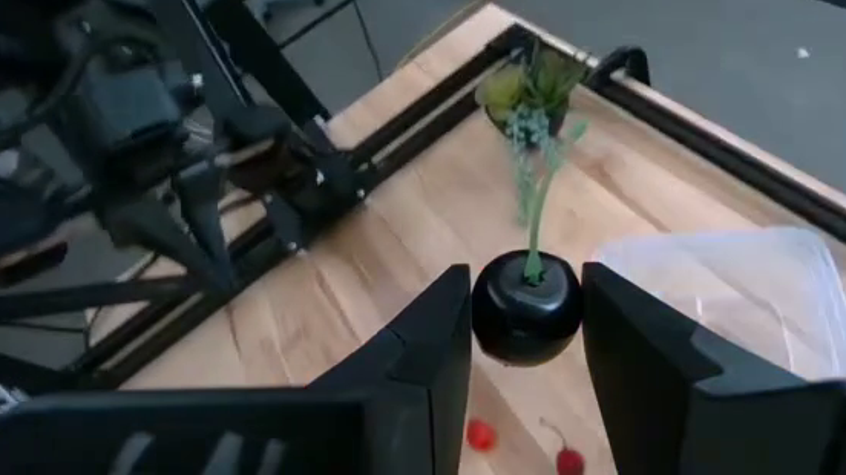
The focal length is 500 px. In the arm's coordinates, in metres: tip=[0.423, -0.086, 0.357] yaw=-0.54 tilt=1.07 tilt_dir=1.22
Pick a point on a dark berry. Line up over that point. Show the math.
Dark berry: at (524, 305)
Spot straight below the gripper: (533, 285)
Error right in the image ≈ -0.001 m
Error up in the image ≈ -0.006 m
Image right, in the arm's axes = (cos(yaw), sin(yaw)) = (cos(-0.54), sin(-0.54)) = (0.858, -0.514)
Image up, in the arm's axes = (-sin(yaw), cos(yaw)) = (0.514, 0.858)
Move = error right · image right + error up · image up = -0.001 · (0.858, -0.514) + (-0.006) · (0.514, 0.858) = (-0.004, -0.005) m
Target = tip + move = (0.423, -0.086) + (-0.004, -0.005) = (0.419, -0.091) m
Distance to move = √((-0.004)² + (-0.005)²) = 0.006 m
Lined up already (within 0.02 m)? 0.006 < 0.02, so yes
